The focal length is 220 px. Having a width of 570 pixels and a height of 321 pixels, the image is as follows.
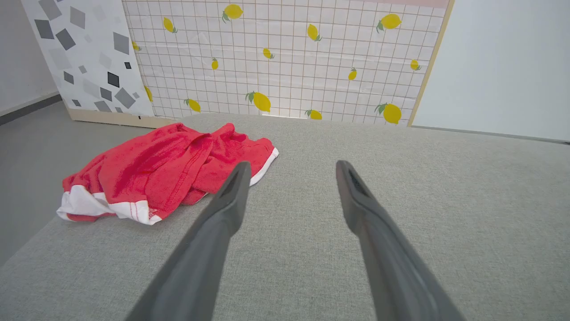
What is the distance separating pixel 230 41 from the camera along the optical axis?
87.2cm

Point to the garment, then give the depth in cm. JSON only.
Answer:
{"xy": [164, 170], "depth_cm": 25.7}

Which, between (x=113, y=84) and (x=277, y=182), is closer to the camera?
(x=277, y=182)

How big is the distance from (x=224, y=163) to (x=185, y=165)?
5.5 centimetres

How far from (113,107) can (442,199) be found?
4.674 feet

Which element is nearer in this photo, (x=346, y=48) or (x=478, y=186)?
(x=478, y=186)

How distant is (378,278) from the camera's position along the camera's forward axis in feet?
0.200

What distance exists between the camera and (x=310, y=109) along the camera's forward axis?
3.244 ft

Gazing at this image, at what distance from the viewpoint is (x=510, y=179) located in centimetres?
31.5

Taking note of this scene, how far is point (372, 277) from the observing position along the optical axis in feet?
0.213

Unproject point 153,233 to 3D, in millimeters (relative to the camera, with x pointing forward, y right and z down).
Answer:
(234, -143, 90)

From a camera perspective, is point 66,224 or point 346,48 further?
point 346,48

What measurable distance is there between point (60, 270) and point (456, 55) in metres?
1.329

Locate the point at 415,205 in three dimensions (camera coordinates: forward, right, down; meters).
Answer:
(0.267, 0.164, 0.068)

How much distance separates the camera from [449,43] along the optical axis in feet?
2.939

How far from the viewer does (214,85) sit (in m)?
0.982

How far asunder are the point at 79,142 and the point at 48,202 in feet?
1.423

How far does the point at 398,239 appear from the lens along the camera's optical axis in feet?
0.209
